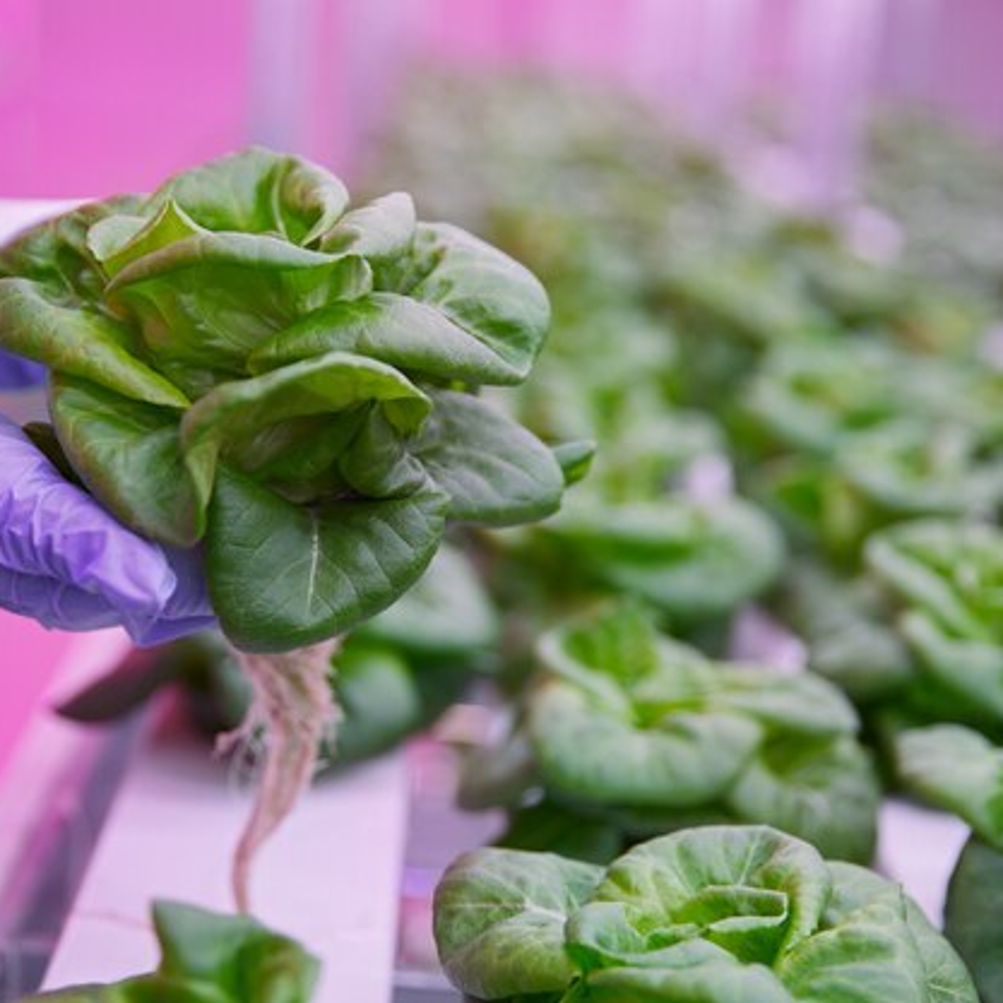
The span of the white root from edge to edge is 4.2 cm.
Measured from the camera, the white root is 116.7 cm away.
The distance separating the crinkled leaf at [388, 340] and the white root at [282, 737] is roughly 25.0 cm.
